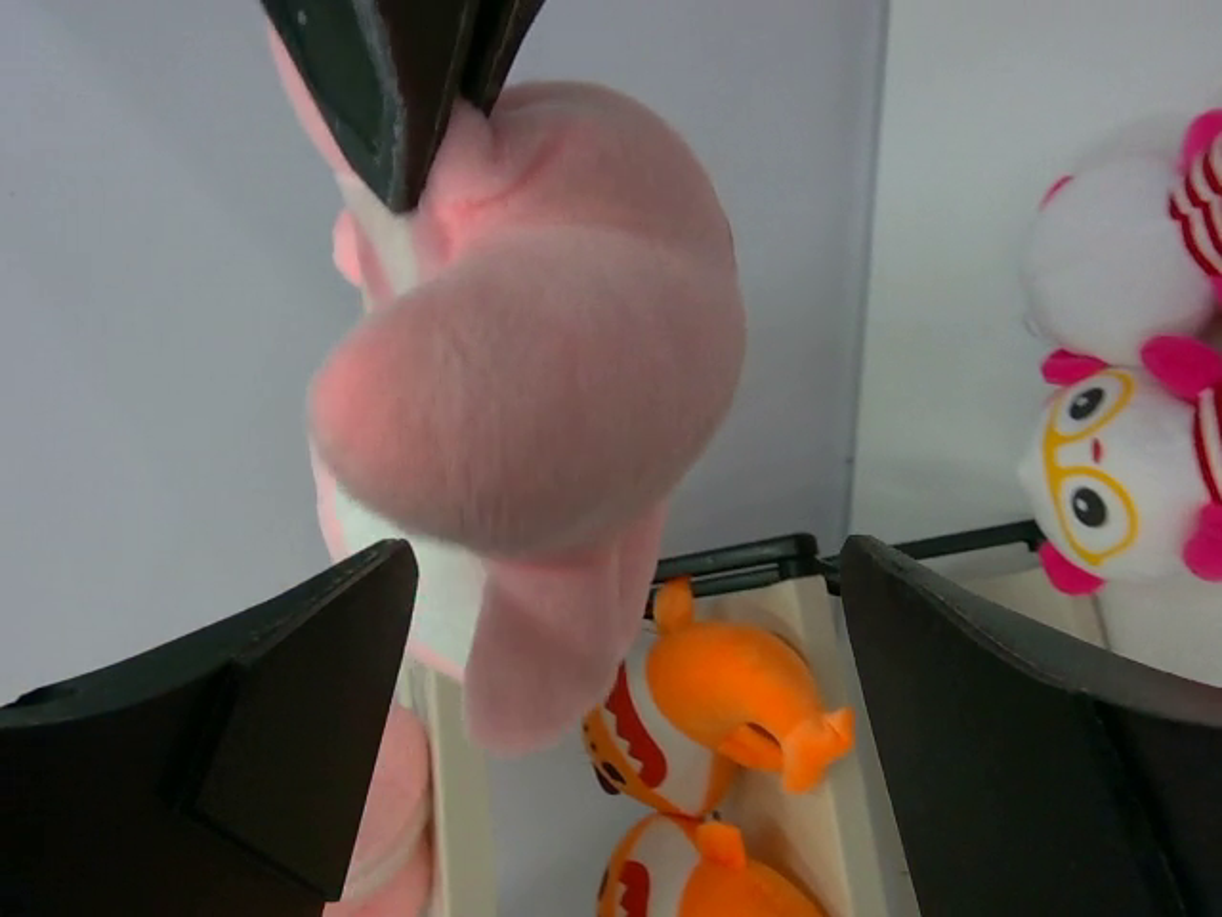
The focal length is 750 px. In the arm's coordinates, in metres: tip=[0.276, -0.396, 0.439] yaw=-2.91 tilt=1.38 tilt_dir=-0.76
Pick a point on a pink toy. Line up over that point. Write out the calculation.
Pink toy: pixel (1121, 463)
Where the gripper would land: right of the picture
Offset right in the picture ≈ -0.146 m
Offset up in the picture ≈ 0.039 m
Picture right, in the arm's axes = (cos(yaw), sin(yaw)) = (cos(-2.91), sin(-2.91)) = (-0.973, -0.230)
Picture up, in the arm's axes = (-sin(yaw), cos(yaw)) = (0.230, -0.973)
Move = offset right × picture right + offset up × picture up = -0.146 × (-0.973, -0.230) + 0.039 × (0.230, -0.973) = (0.151, -0.004) m
New position = tip + move = (0.276, -0.396) + (0.151, -0.004) = (0.427, -0.400) m
Length of the move = √(0.151² + (-0.004)²) = 0.151 m
Lined up already (within 0.02 m)? 0.151 ≥ 0.02, so no
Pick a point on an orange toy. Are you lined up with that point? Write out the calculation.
Orange toy: pixel (715, 698)
Where the gripper would land: right of the picture
Offset right in the picture ≈ -0.251 m
Offset up in the picture ≈ -0.091 m
Picture right, in the arm's axes = (cos(yaw), sin(yaw)) = (cos(-2.91), sin(-2.91)) = (-0.973, -0.230)
Picture up, in the arm's axes = (-sin(yaw), cos(yaw)) = (0.230, -0.973)
Move = offset right × picture right + offset up × picture up = -0.251 × (-0.973, -0.230) + (-0.091) × (0.230, -0.973) = (0.223, 0.146) m
New position = tip + move = (0.276, -0.396) + (0.223, 0.146) = (0.499, -0.250) m
Length of the move = √(0.223² + 0.146²) = 0.267 m
Lined up (within 0.02 m)? 0.267 ≥ 0.02, so no
